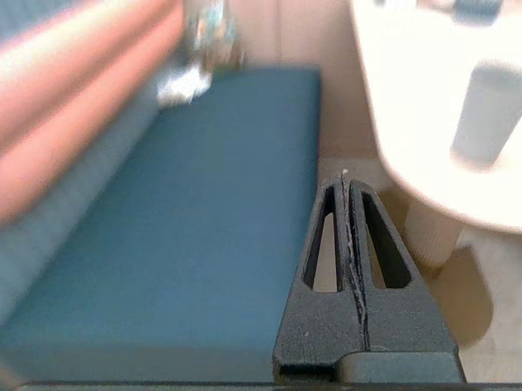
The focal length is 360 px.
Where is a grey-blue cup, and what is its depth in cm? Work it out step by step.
Position in the image: (490, 103)
Edge pixels: (480, 164), (508, 67)
Span in pixels = √((508 − 480)² + (164 − 67)²) = 101 px
Actual span ≈ 11.9 cm
Depth = focal length × actual span / span in pixels = 360 × 11.9 / 101 = 42.4 cm
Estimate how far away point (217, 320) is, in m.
0.578
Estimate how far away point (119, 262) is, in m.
0.660
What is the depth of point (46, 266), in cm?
64.9
